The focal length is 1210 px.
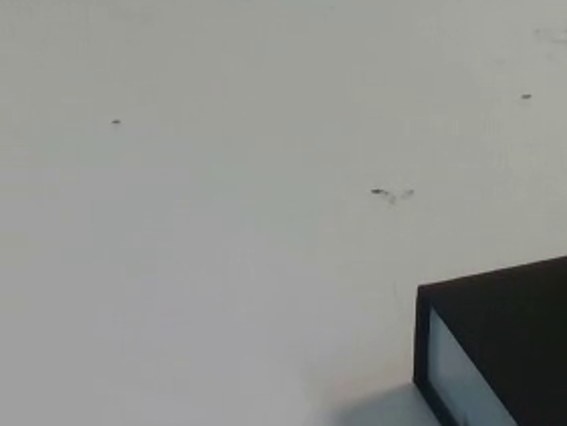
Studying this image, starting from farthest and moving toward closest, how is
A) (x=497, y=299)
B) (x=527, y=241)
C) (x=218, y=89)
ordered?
1. (x=218, y=89)
2. (x=527, y=241)
3. (x=497, y=299)

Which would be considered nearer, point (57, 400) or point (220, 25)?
point (57, 400)

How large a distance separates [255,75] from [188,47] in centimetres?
4.5

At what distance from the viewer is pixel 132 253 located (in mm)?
451

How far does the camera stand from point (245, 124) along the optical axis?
518mm

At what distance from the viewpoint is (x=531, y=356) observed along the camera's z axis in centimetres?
30.9

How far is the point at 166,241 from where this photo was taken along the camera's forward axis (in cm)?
45.7

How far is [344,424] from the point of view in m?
0.373

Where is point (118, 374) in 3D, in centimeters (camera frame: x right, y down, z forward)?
(-5.4, 5.3, 40.0)

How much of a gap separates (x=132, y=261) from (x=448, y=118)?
0.478 ft

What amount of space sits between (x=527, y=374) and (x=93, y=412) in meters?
0.147

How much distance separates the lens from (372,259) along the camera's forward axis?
435 millimetres

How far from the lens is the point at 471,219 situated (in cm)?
44.2

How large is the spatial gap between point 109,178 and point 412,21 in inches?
6.81

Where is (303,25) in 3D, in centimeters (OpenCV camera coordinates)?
(1.0, -9.0, 58.3)

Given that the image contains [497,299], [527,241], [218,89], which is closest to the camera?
[497,299]

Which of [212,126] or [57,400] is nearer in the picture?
[57,400]

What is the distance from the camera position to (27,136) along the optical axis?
20.53 inches

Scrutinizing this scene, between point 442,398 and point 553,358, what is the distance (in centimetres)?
4.7

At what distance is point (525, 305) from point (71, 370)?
15.8 cm

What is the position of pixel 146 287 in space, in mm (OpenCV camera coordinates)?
(-49, 27, 435)

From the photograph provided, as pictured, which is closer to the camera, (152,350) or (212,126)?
(152,350)

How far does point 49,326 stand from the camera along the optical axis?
1.385 feet
